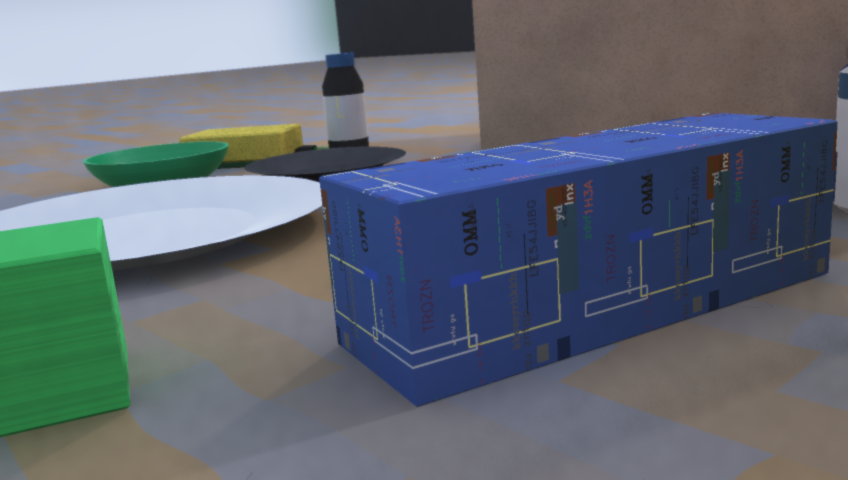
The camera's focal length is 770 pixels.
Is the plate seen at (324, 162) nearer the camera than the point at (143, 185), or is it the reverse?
The point at (143, 185).
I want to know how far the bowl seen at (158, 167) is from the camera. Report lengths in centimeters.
~63.8cm.
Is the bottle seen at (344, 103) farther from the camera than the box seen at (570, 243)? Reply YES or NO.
YES.
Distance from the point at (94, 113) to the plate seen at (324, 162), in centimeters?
~128.5cm.
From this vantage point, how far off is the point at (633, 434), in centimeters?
~22.0cm.
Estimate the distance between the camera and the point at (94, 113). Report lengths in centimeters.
~179.5cm.
